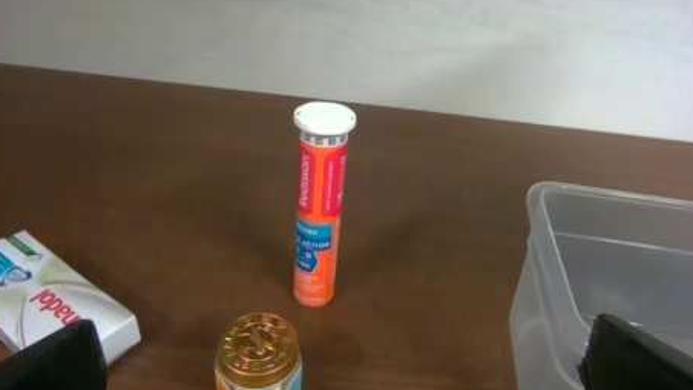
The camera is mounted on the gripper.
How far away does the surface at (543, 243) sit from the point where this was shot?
261 millimetres

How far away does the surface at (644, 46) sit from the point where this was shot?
557 millimetres

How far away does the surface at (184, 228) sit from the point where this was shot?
398 millimetres

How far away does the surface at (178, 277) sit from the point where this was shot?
352 millimetres

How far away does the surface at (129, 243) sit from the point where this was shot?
377 millimetres

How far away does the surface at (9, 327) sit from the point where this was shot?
273 millimetres

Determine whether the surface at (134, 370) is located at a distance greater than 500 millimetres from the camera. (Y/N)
N

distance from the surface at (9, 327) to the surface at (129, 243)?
112 millimetres

